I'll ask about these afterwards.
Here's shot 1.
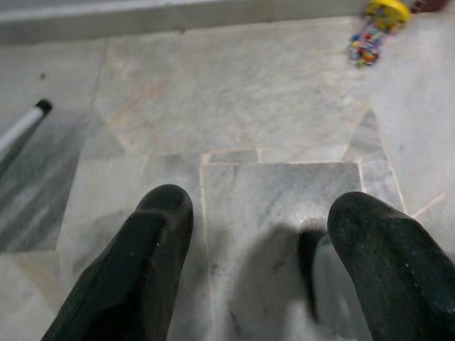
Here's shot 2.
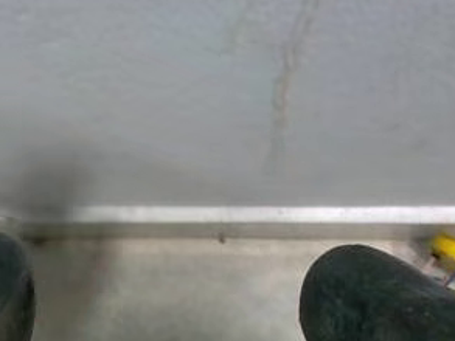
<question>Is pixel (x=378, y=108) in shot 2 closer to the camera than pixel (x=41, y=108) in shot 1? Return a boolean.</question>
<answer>true</answer>
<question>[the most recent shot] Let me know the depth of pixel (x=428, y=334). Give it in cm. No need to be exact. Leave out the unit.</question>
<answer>7</answer>
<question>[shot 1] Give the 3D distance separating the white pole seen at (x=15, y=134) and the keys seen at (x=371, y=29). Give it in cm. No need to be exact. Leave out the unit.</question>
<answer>80</answer>
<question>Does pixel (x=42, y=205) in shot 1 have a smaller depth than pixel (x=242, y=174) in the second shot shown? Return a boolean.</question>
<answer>false</answer>
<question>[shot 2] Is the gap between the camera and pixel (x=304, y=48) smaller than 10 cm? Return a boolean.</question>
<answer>false</answer>
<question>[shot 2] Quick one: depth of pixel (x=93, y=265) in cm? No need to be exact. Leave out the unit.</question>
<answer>68</answer>
